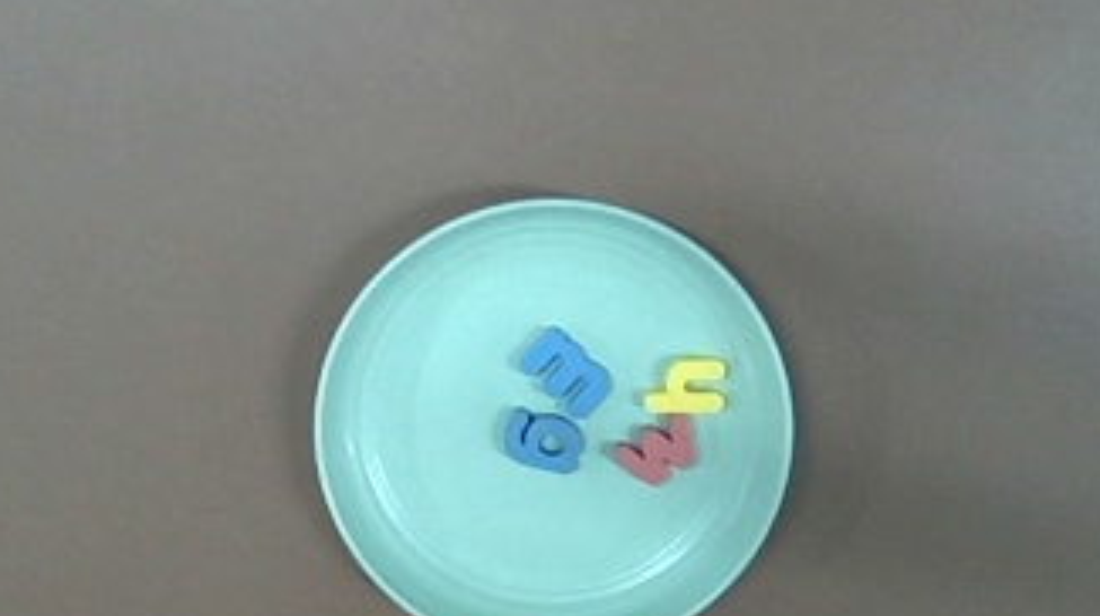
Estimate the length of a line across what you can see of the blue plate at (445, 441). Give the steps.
Actual size ~ 19.9 cm
Opposite edges: (316, 429), (790, 429)
Size in pixels = 790 - 316 = 474 px
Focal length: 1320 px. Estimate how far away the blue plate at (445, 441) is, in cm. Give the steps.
Distance from the camera = focal length * actual size / size in pixels = 1320 * 19.9 / 474 = 55.4 cm
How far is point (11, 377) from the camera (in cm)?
57.5
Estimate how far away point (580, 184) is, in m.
0.556
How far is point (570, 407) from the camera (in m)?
0.564
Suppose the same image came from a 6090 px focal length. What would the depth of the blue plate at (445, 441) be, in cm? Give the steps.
Distance from the camera = focal length * actual size / size in pixels = 6090 * 19.9 / 474 = 255.7 cm
